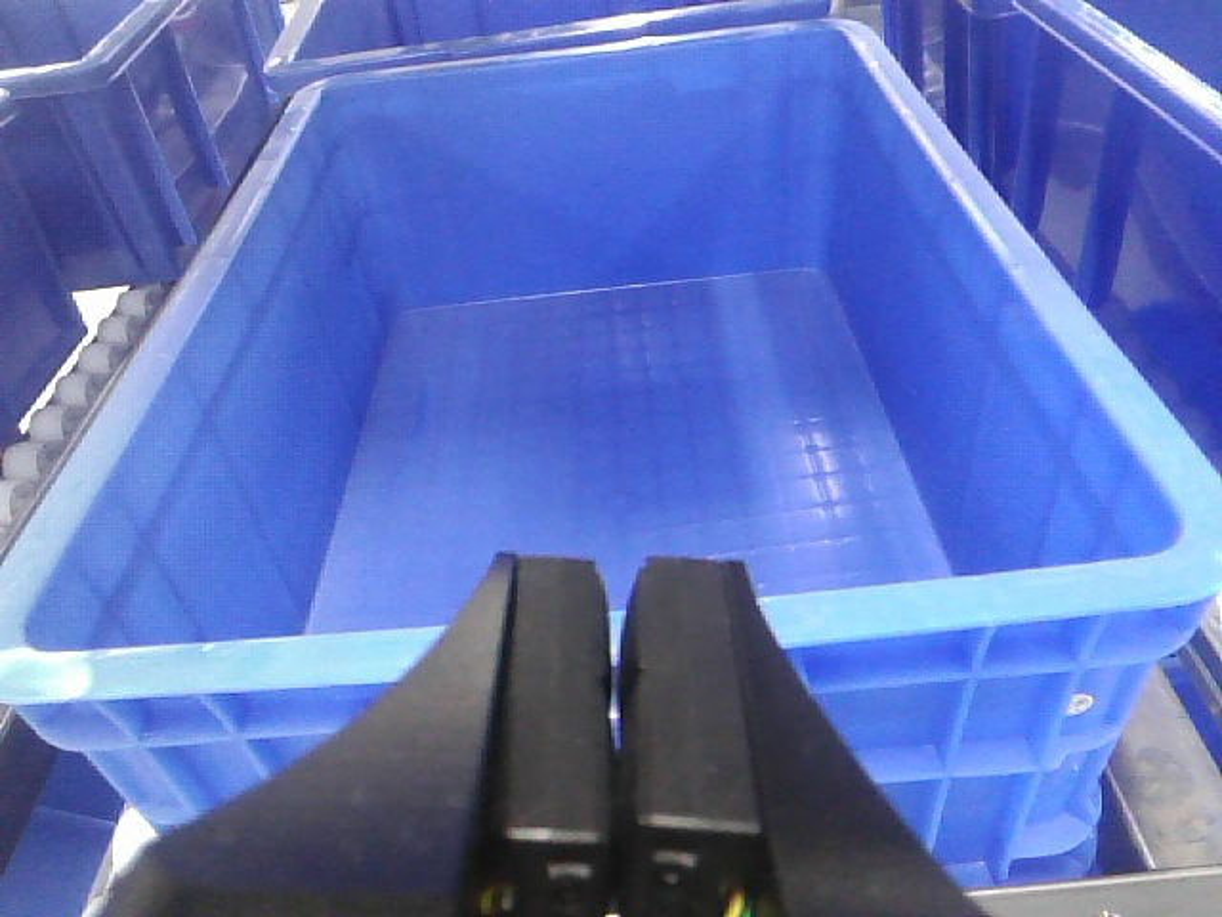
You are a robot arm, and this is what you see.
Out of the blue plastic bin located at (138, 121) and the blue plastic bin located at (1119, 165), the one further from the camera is the blue plastic bin located at (138, 121).
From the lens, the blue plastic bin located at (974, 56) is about 24.3 inches away.
